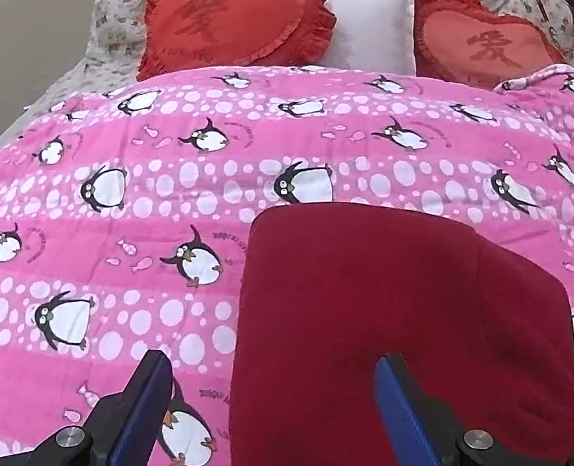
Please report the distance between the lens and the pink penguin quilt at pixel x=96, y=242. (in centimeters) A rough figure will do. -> The depth is 32 centimeters.
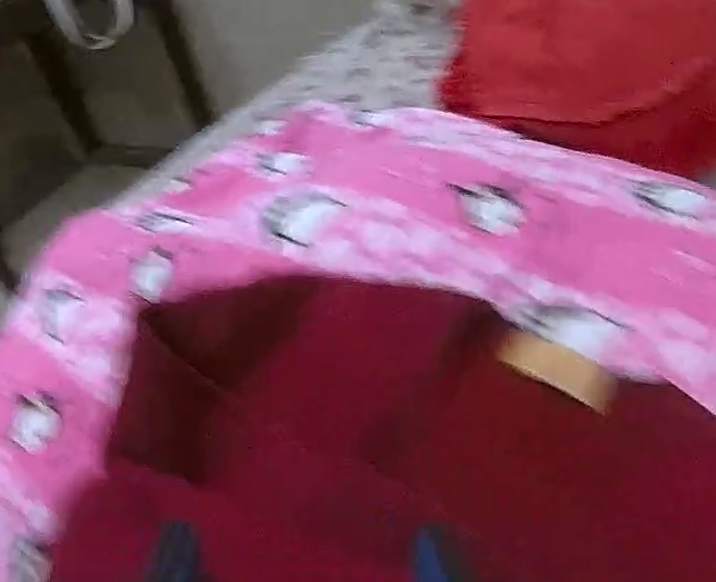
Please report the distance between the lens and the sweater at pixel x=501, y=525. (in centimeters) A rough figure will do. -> The depth is 23 centimeters.
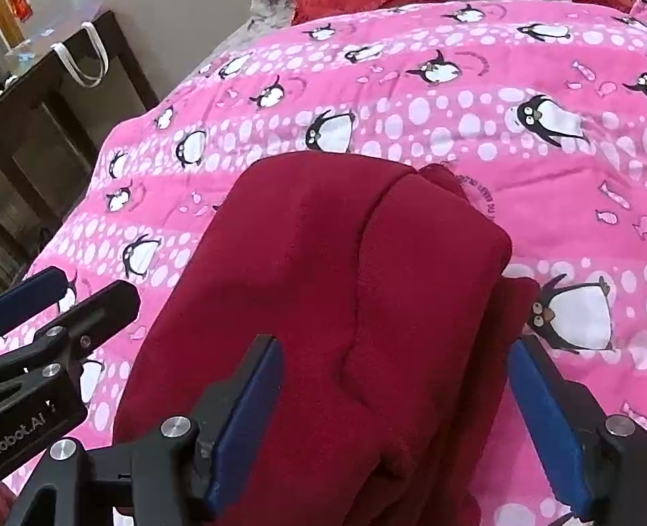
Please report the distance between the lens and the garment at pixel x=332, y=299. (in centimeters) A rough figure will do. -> The depth is 20 centimeters.
